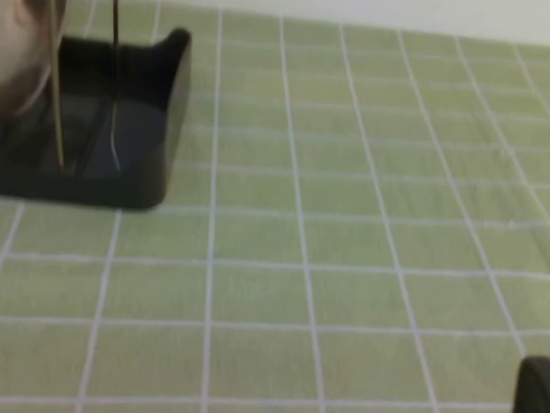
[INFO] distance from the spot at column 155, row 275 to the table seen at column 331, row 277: 91 mm
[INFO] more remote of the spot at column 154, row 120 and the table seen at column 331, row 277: The spot at column 154, row 120
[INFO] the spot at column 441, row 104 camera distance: 515 mm
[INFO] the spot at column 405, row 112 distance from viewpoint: 499 mm
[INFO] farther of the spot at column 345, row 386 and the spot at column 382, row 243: The spot at column 382, row 243
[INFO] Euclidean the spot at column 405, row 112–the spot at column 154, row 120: 182 mm
